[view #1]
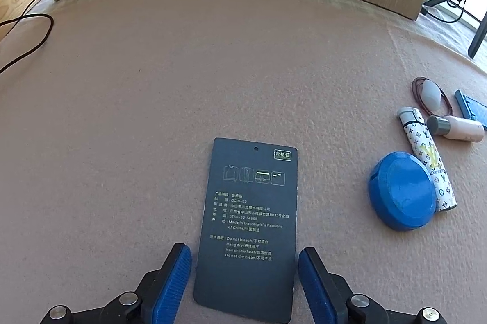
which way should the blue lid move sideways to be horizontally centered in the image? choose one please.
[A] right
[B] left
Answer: B
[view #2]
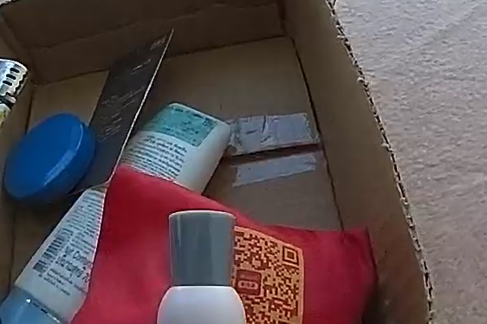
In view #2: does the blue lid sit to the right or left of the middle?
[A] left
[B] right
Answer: A
